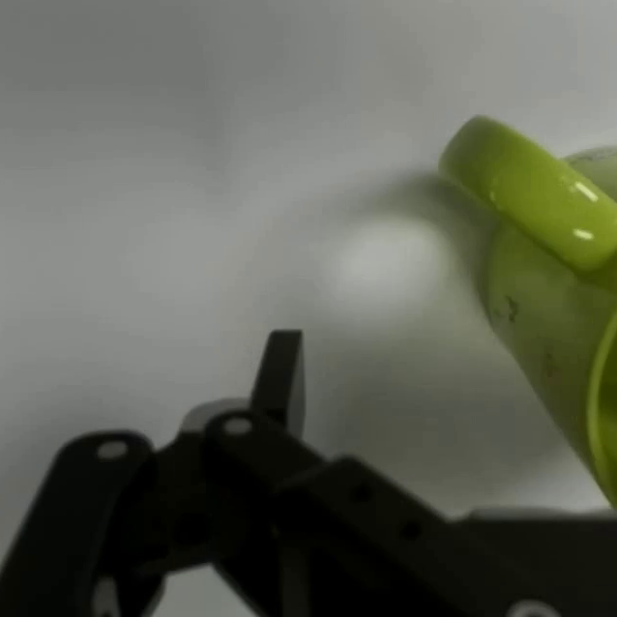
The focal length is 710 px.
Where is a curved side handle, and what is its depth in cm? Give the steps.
Position in the image: (543, 197)
Edges: (513, 225), (560, 161)
Span in pixels = √((560 − 513)² + (225 − 161)²) = 79 px
Physical span ≈ 1.7 cm
Depth = focal length × physical span ÷ span in pixels = 710 × 1.7 ÷ 79 = 15.3 cm
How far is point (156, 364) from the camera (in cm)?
23.7
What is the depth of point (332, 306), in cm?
23.5
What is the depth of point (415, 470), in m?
0.254
